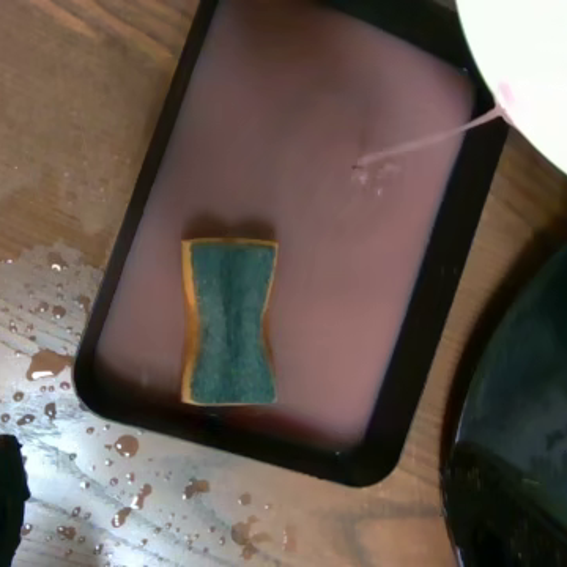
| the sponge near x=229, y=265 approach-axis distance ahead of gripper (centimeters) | 18.4 |
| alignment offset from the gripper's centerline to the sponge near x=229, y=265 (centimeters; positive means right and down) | [-0.3, 4.1] |
